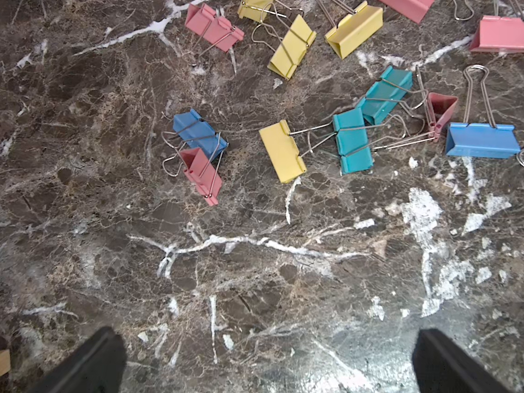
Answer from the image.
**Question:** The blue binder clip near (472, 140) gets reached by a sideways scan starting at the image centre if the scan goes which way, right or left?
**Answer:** Right.

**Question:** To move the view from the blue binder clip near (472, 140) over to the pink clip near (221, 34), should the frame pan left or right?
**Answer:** Left.

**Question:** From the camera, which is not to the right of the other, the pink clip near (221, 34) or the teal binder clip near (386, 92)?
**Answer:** The pink clip.

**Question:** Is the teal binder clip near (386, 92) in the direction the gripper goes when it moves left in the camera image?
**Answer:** No.

